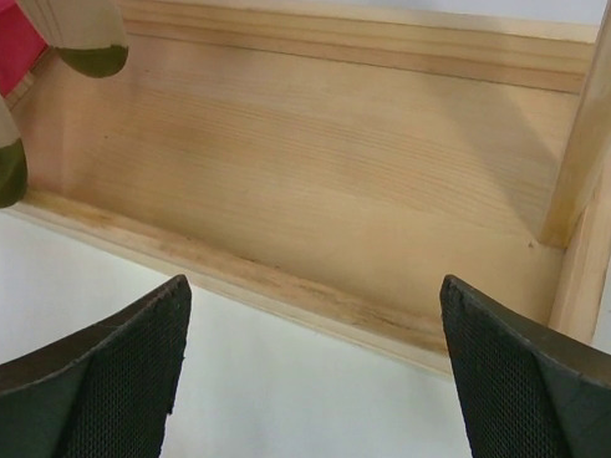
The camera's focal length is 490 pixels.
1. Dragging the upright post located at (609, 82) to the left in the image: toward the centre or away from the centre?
Toward the centre.
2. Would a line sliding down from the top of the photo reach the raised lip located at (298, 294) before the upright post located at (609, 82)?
No.
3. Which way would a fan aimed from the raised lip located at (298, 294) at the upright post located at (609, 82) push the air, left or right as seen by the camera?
Right.
